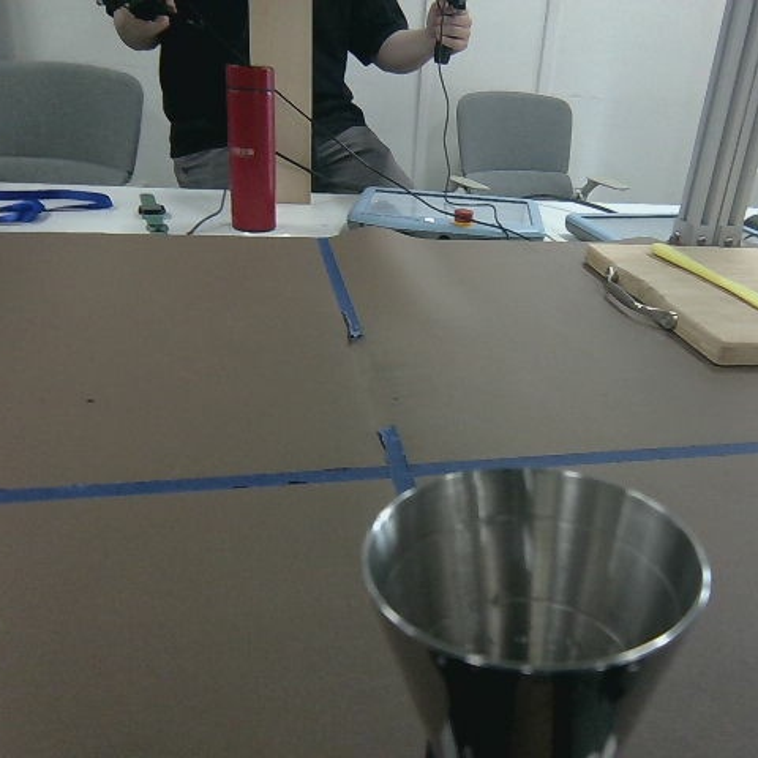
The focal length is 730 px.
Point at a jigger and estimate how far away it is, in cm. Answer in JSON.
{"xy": [537, 596], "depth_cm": 17.9}
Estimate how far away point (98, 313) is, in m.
0.478
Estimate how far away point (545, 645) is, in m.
0.179
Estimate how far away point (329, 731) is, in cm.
21.2
